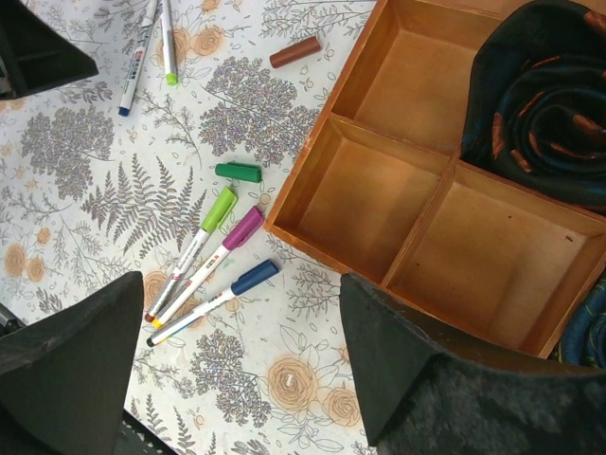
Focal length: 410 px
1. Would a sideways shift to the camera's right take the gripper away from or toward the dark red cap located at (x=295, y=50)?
toward
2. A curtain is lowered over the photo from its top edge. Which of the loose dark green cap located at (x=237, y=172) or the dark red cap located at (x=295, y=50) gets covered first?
the dark red cap
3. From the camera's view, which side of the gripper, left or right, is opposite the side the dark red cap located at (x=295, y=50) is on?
left
